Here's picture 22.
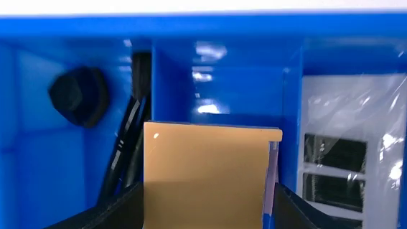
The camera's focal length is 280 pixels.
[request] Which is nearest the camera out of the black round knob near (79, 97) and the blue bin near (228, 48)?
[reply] the blue bin
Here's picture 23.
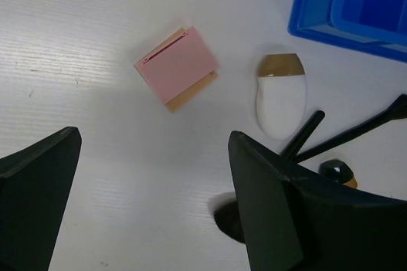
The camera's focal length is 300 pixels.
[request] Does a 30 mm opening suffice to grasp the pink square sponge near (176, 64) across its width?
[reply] nope
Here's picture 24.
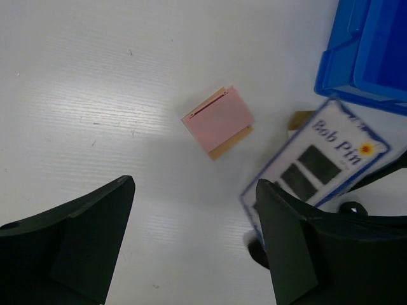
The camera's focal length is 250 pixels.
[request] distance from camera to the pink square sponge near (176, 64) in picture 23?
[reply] 315 mm
